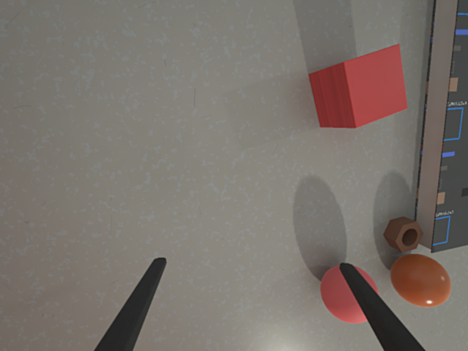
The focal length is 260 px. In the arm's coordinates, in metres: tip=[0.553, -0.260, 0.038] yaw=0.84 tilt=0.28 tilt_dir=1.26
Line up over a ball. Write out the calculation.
Ball: at (343, 295)
Spot straight below the gripper: (221, 213)
Offset right in the image ≈ 0.085 m
Offset up in the image ≈ -0.056 m
Image right, in the arm's axes = (cos(yaw), sin(yaw)) = (cos(0.84), sin(0.84)) = (0.667, 0.745)
Image up, in the arm's axes = (-sin(yaw), cos(yaw)) = (-0.745, 0.667)
Move = offset right × image right + offset up × image up = 0.085 × (0.667, 0.745) + (-0.056) × (-0.745, 0.667) = (0.098, 0.026) m
New position = tip + move = (0.553, -0.260) + (0.098, 0.026) = (0.651, -0.234) m
Distance to move = √(0.098² + 0.026²) = 0.101 m
Lined up before moving (within 0.02 m)? 0.101 ≥ 0.02, so no
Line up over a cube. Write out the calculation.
Cube: at (360, 89)
Spot straight below the gripper: (221, 213)
Offset right in the image ≈ 0.074 m
Offset up in the image ≈ 0.087 m
Image right, in the arm's axes = (cos(yaw), sin(yaw)) = (cos(0.84), sin(0.84)) = (0.667, 0.745)
Image up, in the arm's axes = (-sin(yaw), cos(yaw)) = (-0.745, 0.667)
Move = offset right × image right + offset up × image up = 0.074 × (0.667, 0.745) + 0.087 × (-0.745, 0.667) = (-0.015, 0.113) m
New position = tip + move = (0.553, -0.260) + (-0.015, 0.113) = (0.538, -0.147) m
Distance to move = √((-0.015)² + 0.113²) = 0.114 m
Lined up before moving (within 0.02 m)? 0.114 ≥ 0.02, so no
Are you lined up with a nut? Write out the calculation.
Nut: at (397, 232)
Spot straight below the gripper: (221, 213)
Offset right in the image ≈ 0.150 m
Offset up in the image ≈ -0.021 m
Image right, in the arm's axes = (cos(yaw), sin(yaw)) = (cos(0.84), sin(0.84)) = (0.667, 0.745)
Image up, in the arm's axes = (-sin(yaw), cos(yaw)) = (-0.745, 0.667)
Move = offset right × image right + offset up × image up = 0.150 × (0.667, 0.745) + (-0.021) × (-0.745, 0.667) = (0.116, 0.098) m
New position = tip + move = (0.553, -0.260) + (0.116, 0.098) = (0.669, -0.162) m
Distance to move = √(0.116² + 0.098²) = 0.152 m
Lined up (within 0.02 m)? 0.152 ≥ 0.02, so no
